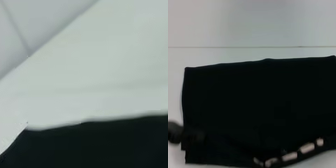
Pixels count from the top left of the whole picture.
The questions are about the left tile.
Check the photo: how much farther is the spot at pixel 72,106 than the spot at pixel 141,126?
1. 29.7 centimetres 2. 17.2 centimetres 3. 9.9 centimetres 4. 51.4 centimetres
2. 17.2 centimetres
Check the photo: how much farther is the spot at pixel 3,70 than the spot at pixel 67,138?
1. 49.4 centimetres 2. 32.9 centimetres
1. 49.4 centimetres
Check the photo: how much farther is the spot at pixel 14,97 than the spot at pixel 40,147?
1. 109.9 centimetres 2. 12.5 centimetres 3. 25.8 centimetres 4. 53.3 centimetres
3. 25.8 centimetres
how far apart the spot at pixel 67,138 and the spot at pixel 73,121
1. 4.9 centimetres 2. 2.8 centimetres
1. 4.9 centimetres
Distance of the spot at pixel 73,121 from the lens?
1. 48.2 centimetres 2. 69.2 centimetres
2. 69.2 centimetres
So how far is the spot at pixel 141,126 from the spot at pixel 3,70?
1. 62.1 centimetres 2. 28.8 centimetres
1. 62.1 centimetres
